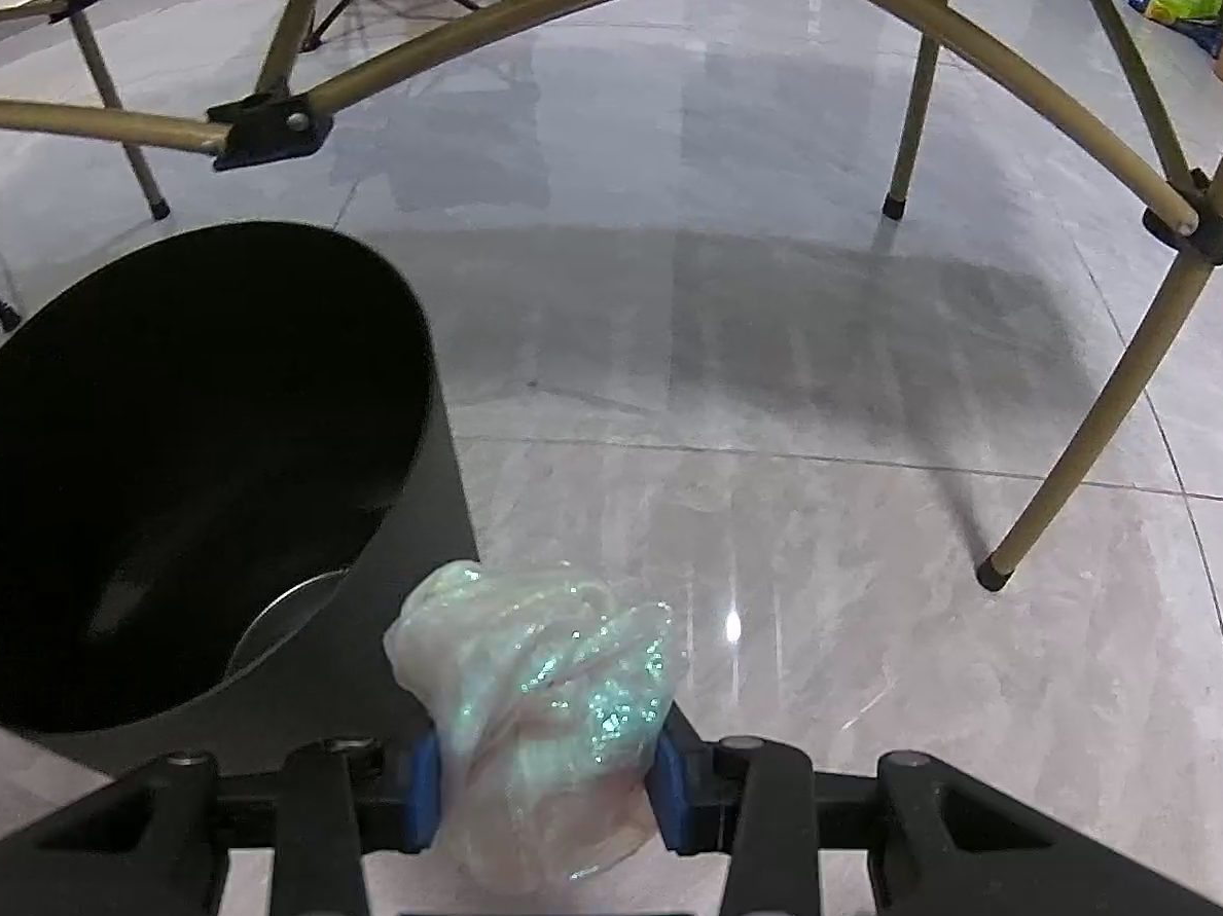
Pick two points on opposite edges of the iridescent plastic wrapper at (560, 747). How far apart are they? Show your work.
Physical span: about 5.5 cm
Endpoints: (511, 571), (595, 871)
Span in the image = sqrt((595 - 511)^2 + (871 - 571)^2) = 312 px
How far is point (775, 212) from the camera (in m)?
0.686
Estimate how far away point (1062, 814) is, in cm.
38.3
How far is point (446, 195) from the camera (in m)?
0.725
